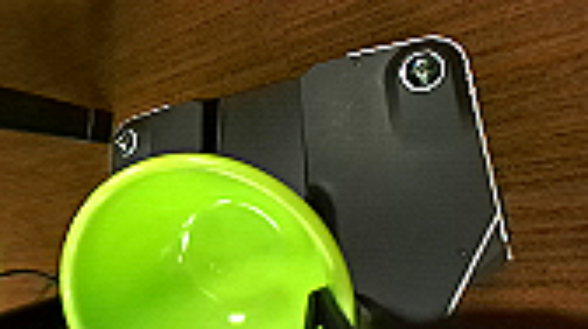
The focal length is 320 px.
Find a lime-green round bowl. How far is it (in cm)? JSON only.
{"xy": [201, 250], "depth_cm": 16.4}
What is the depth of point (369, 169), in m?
0.43
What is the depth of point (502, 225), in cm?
35.9
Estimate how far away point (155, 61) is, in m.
0.82
